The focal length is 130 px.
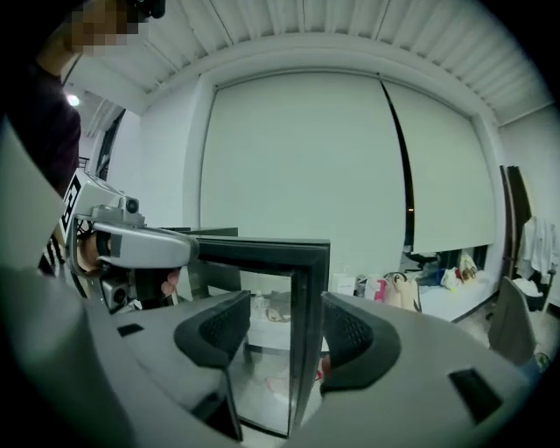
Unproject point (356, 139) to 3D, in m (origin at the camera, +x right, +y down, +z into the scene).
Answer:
(0.596, -0.691, 0.869)

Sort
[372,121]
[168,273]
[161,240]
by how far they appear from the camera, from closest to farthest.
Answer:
[161,240], [168,273], [372,121]

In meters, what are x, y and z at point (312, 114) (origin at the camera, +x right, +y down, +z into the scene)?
(0.254, -0.926, 0.892)

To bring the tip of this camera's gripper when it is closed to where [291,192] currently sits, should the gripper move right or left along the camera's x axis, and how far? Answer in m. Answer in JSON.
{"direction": "right", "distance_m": 0.077}

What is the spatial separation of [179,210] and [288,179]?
33.64 inches

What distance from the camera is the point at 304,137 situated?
915 millimetres

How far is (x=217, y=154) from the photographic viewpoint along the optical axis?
0.986 m

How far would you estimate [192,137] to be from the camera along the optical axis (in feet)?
2.800

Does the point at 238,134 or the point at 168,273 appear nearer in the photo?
the point at 168,273

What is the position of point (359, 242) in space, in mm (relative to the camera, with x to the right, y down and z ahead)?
(592, 134, 929)

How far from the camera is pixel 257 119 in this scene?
93.8 centimetres

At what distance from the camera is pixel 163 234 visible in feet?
0.258

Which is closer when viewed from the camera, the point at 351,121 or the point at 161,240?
the point at 161,240

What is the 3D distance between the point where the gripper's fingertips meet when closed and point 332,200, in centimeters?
93.5

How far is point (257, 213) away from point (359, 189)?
2.605ft

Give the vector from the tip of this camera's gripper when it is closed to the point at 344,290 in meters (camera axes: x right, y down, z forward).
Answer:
(0.445, 0.404, 0.723)

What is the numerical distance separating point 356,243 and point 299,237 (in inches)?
17.52

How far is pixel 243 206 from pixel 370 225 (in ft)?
3.248

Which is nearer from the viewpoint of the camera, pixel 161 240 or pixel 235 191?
pixel 161 240

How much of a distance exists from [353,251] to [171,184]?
1.539m

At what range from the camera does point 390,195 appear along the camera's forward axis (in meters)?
0.870

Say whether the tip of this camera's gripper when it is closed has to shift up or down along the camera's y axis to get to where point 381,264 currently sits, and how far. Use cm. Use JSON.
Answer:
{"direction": "down", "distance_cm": 27.1}

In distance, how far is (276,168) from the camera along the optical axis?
0.950 meters

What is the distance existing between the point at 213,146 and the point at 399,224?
5.646ft

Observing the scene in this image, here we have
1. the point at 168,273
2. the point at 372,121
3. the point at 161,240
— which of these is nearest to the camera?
the point at 161,240

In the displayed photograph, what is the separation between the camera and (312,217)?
3.126 feet

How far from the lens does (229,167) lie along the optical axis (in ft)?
3.216
